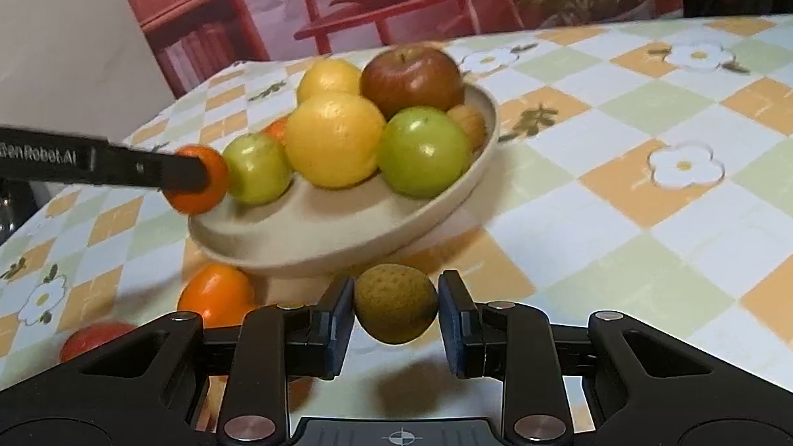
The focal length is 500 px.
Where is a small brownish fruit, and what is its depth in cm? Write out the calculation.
Position in the image: (396, 302)
Endpoints: (395, 263), (395, 345)
Size in the image = 345 - 263 = 82 px
True size ~ 2.4 cm
Depth = focal length * true size / size in the image = 500 * 2.4 / 82 = 14.6 cm
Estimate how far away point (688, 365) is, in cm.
6.8
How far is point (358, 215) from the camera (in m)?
0.267
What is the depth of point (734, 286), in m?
0.149
